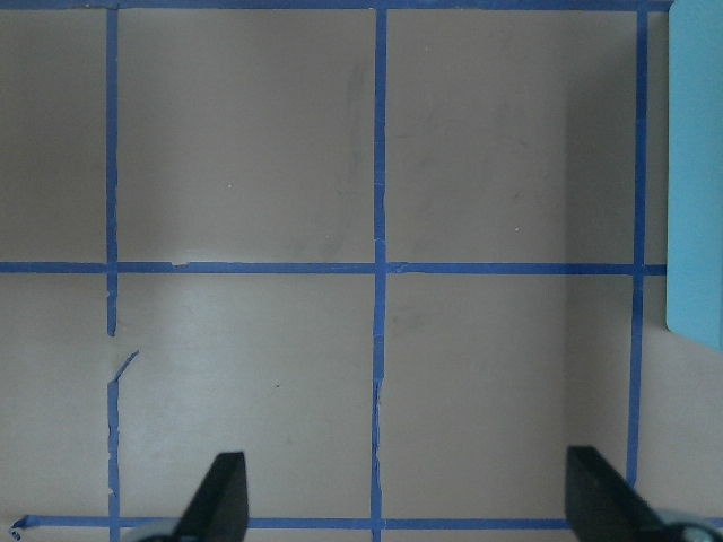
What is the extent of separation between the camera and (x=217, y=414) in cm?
48.6

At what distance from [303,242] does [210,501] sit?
371 millimetres

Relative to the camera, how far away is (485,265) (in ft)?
1.579

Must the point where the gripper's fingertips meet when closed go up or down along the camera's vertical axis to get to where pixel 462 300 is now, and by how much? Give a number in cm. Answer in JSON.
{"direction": "up", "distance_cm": 2.9}

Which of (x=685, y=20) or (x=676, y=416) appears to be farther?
(x=676, y=416)

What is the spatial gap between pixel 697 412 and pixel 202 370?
46.4cm

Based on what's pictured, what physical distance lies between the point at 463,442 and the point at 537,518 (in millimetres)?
102

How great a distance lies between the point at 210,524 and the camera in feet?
0.367

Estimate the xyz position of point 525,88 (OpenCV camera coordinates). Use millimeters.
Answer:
(143, -163, 475)

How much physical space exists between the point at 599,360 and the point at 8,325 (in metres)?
0.549

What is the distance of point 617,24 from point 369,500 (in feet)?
1.624

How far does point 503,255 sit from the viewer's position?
0.481 meters

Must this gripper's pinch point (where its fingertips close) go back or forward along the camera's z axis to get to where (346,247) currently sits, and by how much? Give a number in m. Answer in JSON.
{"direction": "forward", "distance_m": 0.320}

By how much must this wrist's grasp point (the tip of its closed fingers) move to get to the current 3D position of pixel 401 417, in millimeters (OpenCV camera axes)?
(20, 80, 327)

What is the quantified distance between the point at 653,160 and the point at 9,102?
0.591m

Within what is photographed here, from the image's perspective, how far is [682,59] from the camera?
46.1 cm

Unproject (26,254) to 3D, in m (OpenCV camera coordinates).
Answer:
(-0.315, -0.012, 0.478)

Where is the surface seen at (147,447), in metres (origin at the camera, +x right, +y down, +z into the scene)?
(-0.206, 0.169, 0.487)

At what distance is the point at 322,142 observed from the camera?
1.560ft

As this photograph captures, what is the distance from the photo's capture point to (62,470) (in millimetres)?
487

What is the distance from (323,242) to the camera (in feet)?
1.573

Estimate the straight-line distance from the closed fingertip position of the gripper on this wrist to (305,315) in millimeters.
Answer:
330

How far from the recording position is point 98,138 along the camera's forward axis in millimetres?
474
